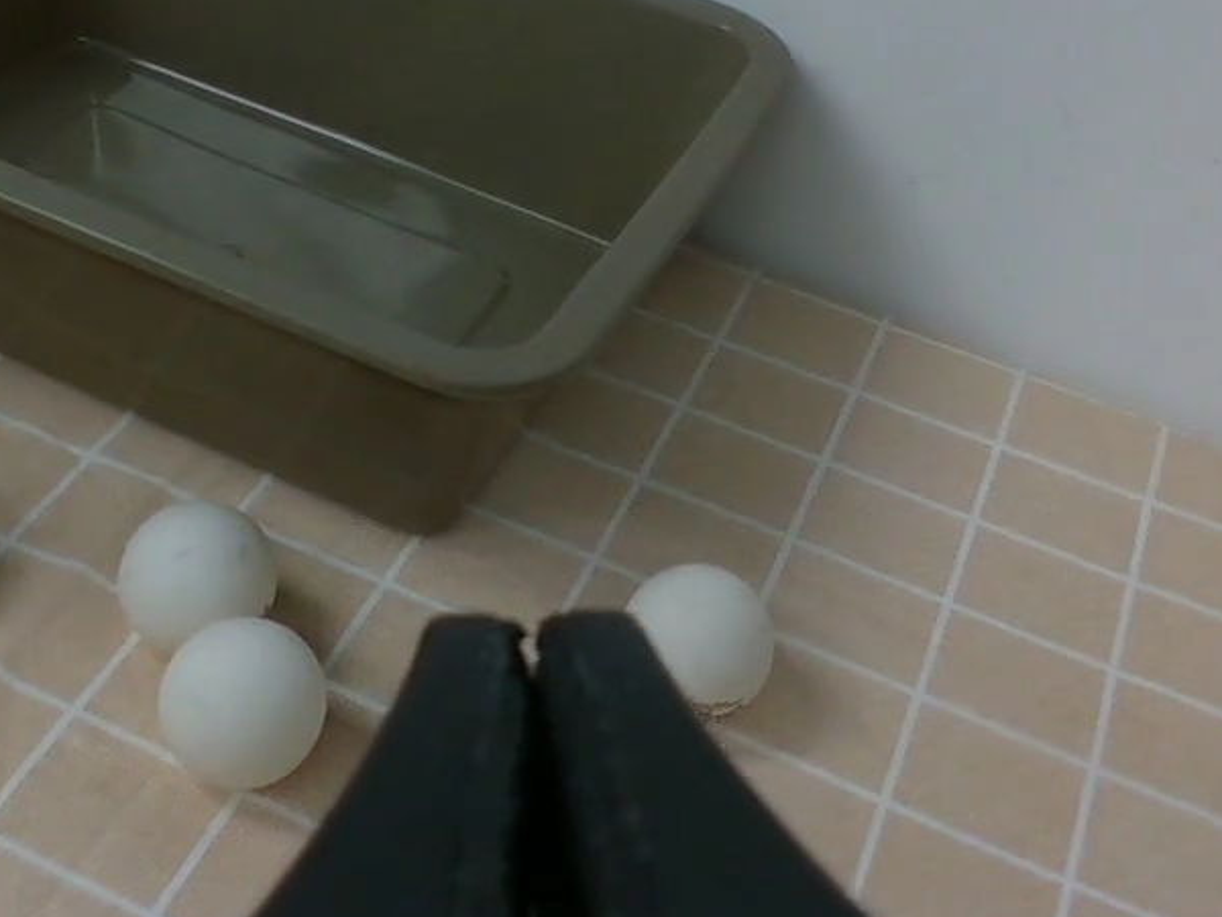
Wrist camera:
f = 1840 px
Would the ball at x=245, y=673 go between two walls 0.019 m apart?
no
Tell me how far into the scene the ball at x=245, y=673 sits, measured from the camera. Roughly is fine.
about 43 cm
